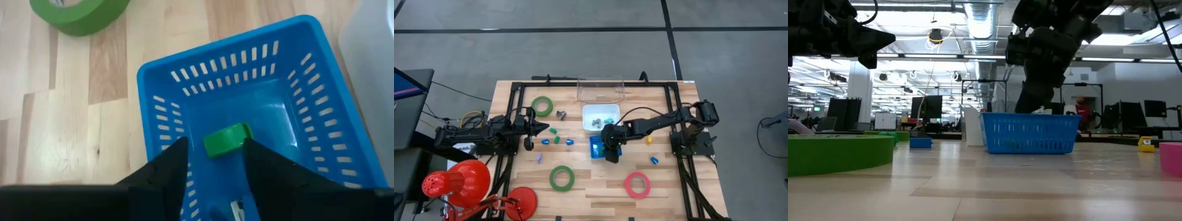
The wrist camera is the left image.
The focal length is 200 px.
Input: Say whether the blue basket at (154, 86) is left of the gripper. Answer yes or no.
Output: Yes
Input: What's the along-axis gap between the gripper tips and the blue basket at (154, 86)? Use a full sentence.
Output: For the fingertips to be even with the blue basket at (154, 86), the arm must advance 0.037m.
